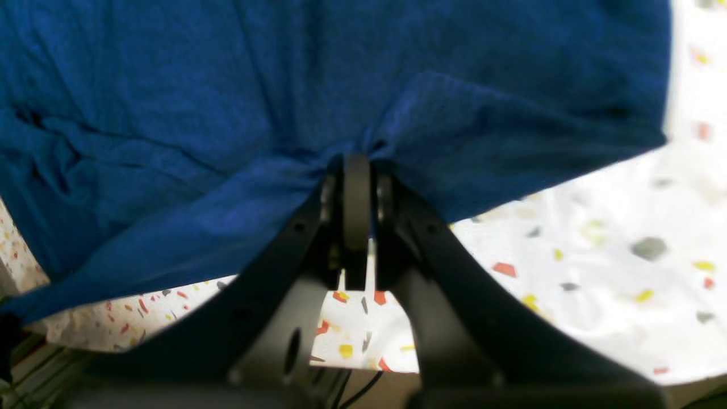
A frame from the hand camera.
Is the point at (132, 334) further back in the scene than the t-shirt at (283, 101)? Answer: Yes.
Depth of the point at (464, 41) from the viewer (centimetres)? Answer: About 13.6 centimeters.
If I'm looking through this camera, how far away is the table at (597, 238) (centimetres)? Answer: About 15.6 centimeters.
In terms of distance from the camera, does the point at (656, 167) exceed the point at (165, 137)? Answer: No.
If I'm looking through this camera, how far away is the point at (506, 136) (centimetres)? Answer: About 12.9 centimeters.
